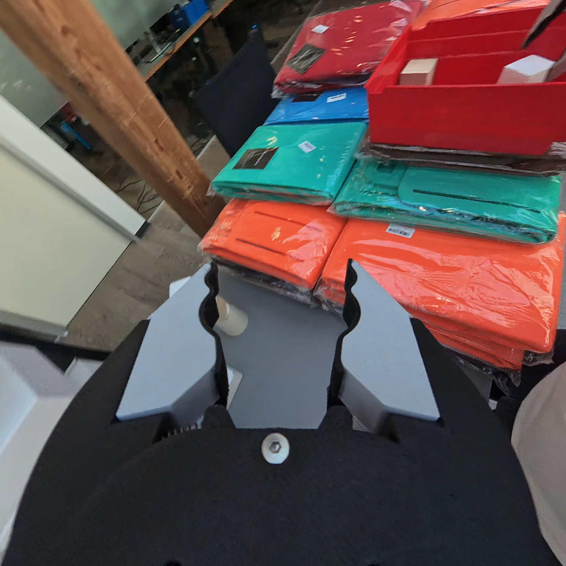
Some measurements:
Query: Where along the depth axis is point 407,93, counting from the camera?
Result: 37.0cm.
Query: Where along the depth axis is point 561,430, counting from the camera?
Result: 26.3cm.
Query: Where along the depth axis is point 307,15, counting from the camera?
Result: 334.9cm.
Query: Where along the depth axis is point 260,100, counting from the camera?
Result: 105.0cm.
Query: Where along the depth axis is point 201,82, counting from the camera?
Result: 256.7cm.
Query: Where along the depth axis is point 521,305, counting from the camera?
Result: 35.6cm.
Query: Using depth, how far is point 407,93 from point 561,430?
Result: 48.5cm.
